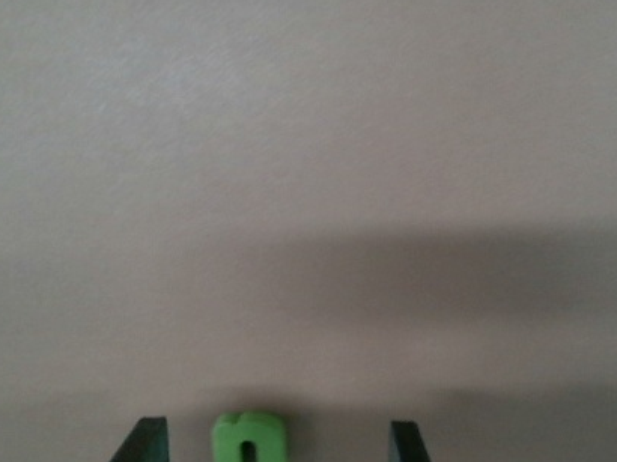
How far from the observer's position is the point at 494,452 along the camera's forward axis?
19.7 centimetres

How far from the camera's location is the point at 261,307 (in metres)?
0.196

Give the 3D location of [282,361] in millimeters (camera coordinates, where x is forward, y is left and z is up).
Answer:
(198, 9, -44)

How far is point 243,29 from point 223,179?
0.049 metres

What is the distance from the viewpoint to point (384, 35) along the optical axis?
7.26 inches

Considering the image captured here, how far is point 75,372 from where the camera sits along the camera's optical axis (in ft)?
0.665

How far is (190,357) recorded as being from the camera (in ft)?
0.655

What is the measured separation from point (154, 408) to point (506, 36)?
0.170m

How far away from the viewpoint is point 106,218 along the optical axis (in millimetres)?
196

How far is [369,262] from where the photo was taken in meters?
0.192

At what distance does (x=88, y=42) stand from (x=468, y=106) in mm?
125

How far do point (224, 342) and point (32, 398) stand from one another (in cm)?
7.2

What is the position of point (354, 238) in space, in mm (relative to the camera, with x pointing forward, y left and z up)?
(192, -15, -2)

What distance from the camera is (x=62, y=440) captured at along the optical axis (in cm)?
20.6

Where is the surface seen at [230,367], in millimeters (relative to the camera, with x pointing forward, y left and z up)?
(199, 26, -47)

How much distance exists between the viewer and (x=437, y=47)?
184 mm

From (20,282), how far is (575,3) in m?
0.204

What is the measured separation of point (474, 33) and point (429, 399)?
121mm

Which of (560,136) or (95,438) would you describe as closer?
(560,136)

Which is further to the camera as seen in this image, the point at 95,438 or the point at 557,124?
the point at 95,438
